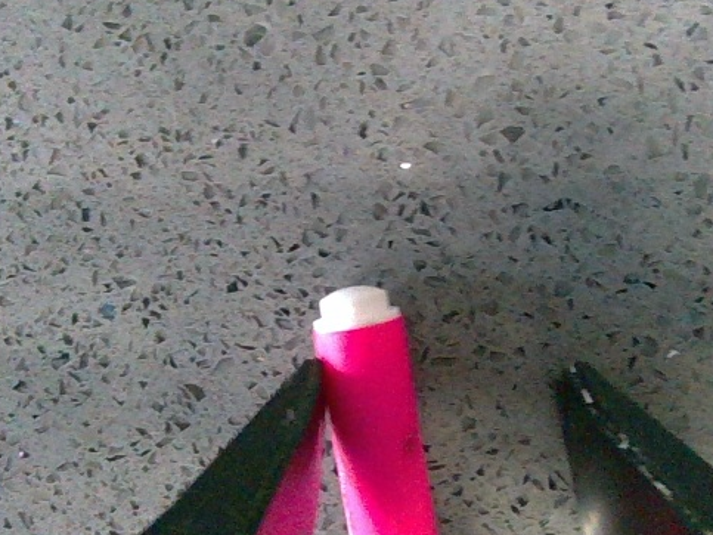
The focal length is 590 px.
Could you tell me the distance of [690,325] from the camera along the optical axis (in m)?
0.097

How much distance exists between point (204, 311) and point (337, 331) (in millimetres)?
33

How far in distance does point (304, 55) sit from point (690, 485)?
0.302 ft

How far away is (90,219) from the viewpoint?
0.121 m

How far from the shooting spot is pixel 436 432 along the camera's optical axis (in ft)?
0.354

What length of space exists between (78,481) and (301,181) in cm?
7.7

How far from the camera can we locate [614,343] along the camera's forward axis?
100 millimetres

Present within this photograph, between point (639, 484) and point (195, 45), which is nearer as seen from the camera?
point (639, 484)

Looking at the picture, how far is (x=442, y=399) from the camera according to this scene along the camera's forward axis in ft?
0.352

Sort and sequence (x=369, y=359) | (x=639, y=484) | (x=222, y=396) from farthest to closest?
(x=222, y=396) → (x=369, y=359) → (x=639, y=484)

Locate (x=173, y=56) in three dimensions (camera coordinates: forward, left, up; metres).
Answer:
(0.116, 0.036, 0.041)

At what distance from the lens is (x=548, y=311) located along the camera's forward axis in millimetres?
102

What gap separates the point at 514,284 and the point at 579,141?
2.7 cm

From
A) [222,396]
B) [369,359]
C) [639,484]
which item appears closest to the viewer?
[639,484]

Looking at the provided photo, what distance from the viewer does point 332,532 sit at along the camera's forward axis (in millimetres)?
113

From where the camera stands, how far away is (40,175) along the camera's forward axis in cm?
12.3

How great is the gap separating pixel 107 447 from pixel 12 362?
2.7cm

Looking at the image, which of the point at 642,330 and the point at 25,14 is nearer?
the point at 642,330

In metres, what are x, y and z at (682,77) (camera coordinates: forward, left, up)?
(0.096, -0.055, 0.032)

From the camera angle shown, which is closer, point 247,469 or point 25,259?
point 247,469

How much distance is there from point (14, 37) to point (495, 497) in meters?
0.132

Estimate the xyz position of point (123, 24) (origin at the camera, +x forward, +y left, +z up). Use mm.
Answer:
(118, 47, 49)

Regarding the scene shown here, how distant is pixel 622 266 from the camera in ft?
0.326
